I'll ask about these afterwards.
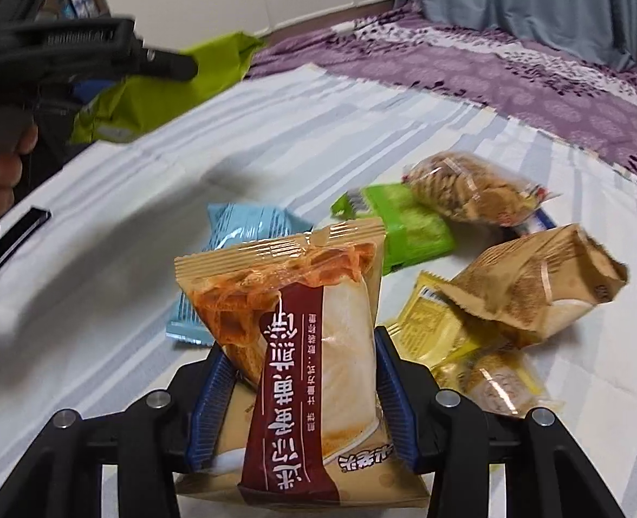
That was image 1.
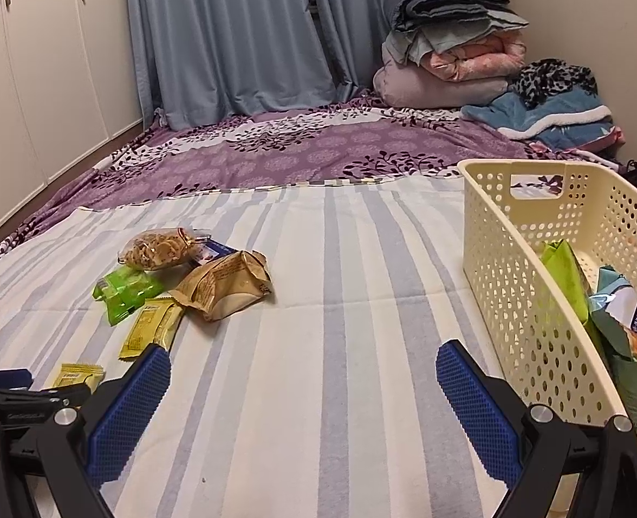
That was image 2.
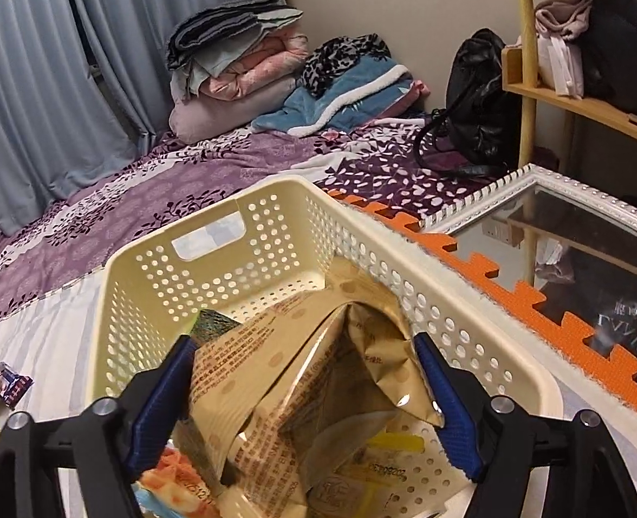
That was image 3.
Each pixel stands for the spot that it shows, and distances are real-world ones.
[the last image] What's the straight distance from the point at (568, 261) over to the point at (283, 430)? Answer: They're about 14.2 inches apart.
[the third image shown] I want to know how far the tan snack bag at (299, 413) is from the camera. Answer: Approximately 3.2 inches.
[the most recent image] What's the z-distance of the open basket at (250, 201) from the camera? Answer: Roughly 11.7 inches from the viewpoint.
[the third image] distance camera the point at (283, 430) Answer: The camera is 3.0 inches from the point at (283, 430).
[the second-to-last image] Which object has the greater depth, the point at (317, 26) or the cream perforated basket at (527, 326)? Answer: The point at (317, 26) is further away.
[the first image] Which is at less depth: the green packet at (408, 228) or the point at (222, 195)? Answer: It looks like the green packet at (408, 228) is nearer.
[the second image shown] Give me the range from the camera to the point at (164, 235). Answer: Estimated at 13.2 inches.
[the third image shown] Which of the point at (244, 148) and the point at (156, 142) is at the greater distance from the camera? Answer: The point at (156, 142) is the more distant one.
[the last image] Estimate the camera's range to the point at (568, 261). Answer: It's roughly 11.5 inches from the lens.
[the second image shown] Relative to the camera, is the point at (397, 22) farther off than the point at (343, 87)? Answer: no
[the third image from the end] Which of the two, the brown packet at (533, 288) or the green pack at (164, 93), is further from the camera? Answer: My answer is the green pack.
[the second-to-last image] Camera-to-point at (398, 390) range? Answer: That's 8.5 inches.
